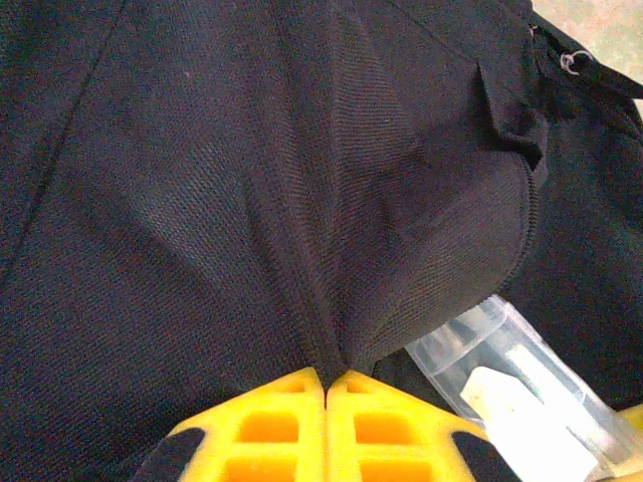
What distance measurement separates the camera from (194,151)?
92mm

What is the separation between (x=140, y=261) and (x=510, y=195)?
116 millimetres

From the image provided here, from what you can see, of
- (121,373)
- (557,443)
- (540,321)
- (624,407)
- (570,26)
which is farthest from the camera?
(570,26)

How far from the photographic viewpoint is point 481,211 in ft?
0.411

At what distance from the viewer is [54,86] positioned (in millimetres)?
101

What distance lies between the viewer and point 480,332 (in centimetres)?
15.7

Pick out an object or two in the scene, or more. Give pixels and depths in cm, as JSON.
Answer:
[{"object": "pencil case", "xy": [522, 392], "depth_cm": 15.1}]

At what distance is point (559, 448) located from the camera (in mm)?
151

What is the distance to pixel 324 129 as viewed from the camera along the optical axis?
4.25 inches

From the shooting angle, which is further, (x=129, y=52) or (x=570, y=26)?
(x=570, y=26)

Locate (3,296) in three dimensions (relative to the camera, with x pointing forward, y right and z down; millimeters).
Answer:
(88, -71, 13)

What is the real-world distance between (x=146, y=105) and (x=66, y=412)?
74 millimetres

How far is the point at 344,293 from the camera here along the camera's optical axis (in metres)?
0.102

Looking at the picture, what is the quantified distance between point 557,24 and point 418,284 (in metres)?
0.330

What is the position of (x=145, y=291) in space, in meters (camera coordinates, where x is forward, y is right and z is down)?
(0.093, -0.042, 0.012)

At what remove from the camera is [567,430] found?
0.151 meters

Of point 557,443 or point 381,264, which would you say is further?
point 557,443
